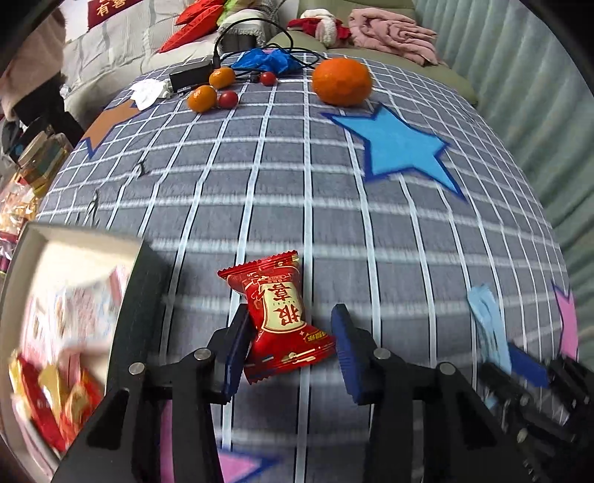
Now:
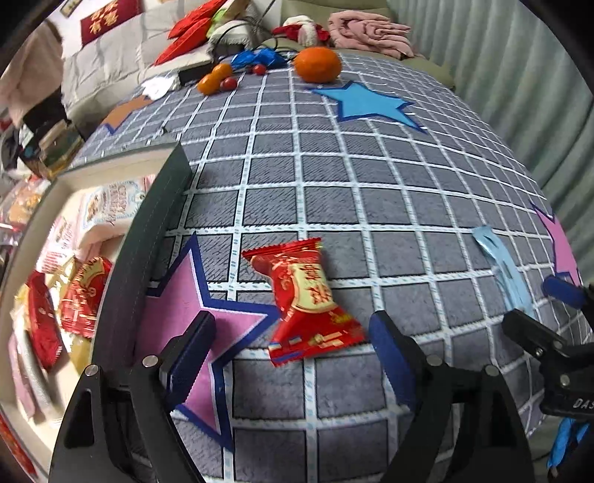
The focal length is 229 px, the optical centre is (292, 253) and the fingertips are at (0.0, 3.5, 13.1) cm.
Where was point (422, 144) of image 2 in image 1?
[462, 224]
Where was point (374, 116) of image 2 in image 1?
[410, 172]
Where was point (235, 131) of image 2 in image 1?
[227, 192]
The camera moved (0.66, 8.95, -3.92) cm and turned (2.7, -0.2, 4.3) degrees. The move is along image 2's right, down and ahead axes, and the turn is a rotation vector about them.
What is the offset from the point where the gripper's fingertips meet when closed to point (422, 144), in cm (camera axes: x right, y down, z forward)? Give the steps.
Match in image 1: (462, 224)
Lens distortion: too large to triangulate
Estimated depth ≈ 20.2 cm
Right of the camera ≈ 14.4 cm
Down from the camera ≈ -12.0 cm
From the fingertips = (right, down, depth) - fingertips = (14.4, -12.0, 20.2) - (0.0, 3.5, 13.1) = (14.4, -15.5, 7.1) cm
Would the fingertips close on that exact spot? no
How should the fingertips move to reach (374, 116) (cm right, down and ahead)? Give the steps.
Match in image 1: (410, 172)
Lens distortion: too large to triangulate
Estimated depth ≈ 22.6 cm
Right of the camera ≈ 9.9 cm
Down from the camera ≈ -16.5 cm
From the fingertips = (right, down, depth) - fingertips = (9.9, -16.5, 22.6) - (0.0, 3.5, 13.1) = (9.9, -20.0, 9.5) cm
Would the fingertips close on that exact spot? no
